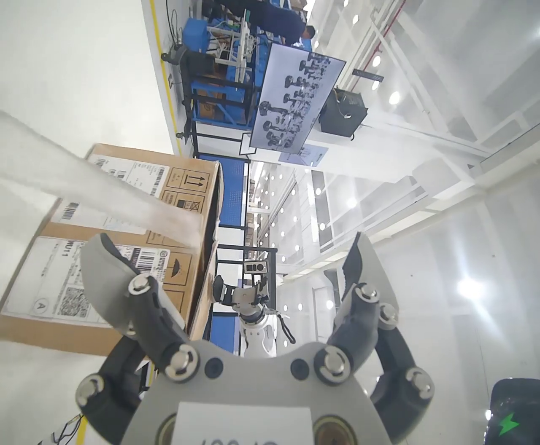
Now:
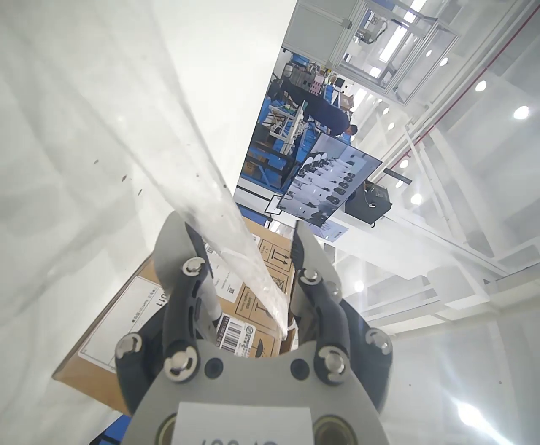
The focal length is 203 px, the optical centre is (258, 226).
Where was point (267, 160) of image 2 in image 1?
[224, 95]
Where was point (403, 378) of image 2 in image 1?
[403, 271]
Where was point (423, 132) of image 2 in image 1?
[390, 20]
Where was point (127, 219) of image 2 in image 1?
out of view
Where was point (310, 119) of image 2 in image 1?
[260, 31]
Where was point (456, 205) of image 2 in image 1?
[434, 94]
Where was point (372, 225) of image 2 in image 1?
[351, 137]
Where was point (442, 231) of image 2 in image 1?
[423, 125]
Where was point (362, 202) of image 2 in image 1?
[336, 115]
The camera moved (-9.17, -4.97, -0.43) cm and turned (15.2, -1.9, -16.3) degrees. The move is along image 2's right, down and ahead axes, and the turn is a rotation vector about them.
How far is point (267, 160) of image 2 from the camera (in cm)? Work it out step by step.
Same point in image 1: (224, 95)
Lens distortion: small
Without the rotation = (224, 95) rotated by (-15.2, 1.9, 16.3) degrees = (261, 158)
Parallax in x = 261 − 267 = -6 px, too small to triangulate
Estimated depth ≈ 327.6 cm
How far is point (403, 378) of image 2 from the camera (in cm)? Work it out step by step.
Same point in image 1: (403, 271)
Lens distortion: too large to triangulate
Estimated depth ≈ 389.8 cm
